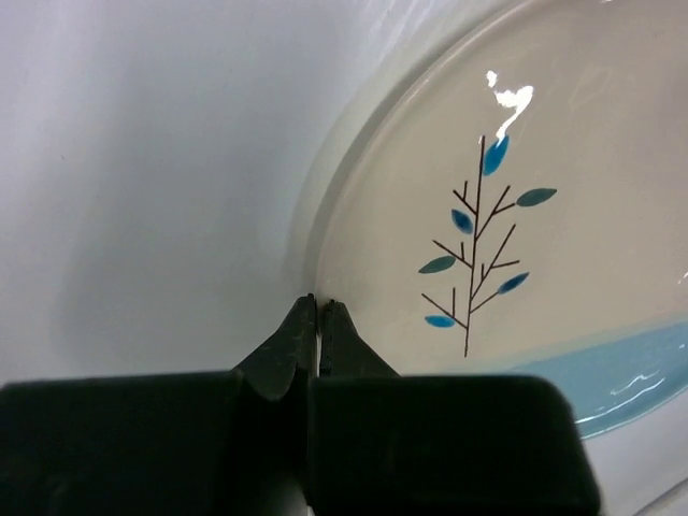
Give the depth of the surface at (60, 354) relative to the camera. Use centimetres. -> Around 15.0 centimetres.
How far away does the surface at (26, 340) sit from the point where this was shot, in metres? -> It's 0.145 metres away.
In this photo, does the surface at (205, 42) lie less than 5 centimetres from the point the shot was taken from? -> nope
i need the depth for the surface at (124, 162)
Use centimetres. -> Looks like 12.0 centimetres.
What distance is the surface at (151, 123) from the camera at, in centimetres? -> Roughly 11.5 centimetres from the viewpoint.
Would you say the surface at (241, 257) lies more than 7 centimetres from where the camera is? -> yep
